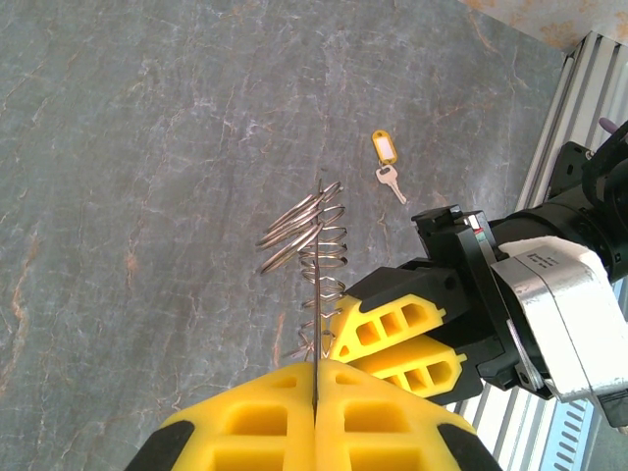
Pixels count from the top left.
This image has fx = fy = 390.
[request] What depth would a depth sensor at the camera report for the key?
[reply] 467 millimeters.
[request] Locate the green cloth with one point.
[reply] I can't spot any green cloth.
